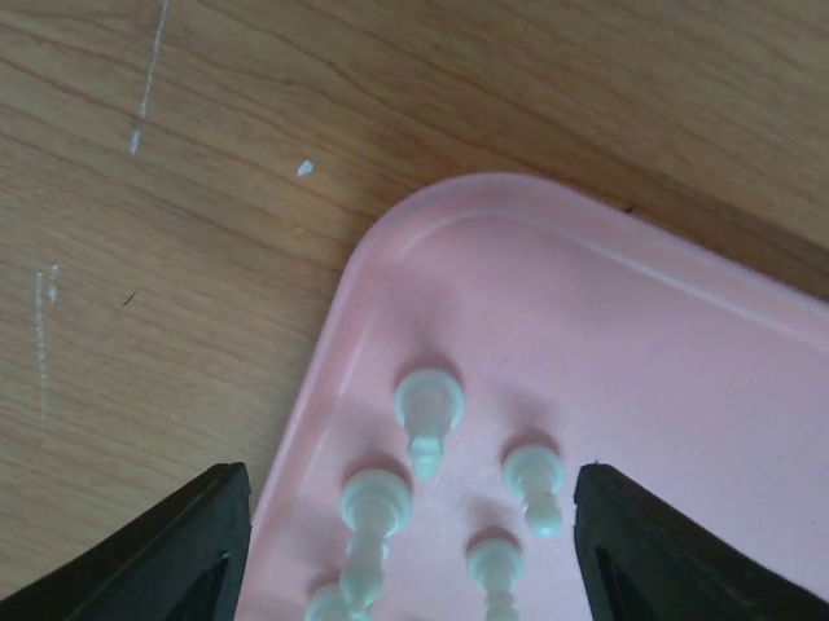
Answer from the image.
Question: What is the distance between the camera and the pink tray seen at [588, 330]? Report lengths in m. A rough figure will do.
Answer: 0.12 m

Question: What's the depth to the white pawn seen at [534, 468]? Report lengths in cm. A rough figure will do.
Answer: 13 cm

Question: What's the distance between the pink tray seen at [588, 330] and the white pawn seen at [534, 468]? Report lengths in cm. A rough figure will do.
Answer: 4 cm

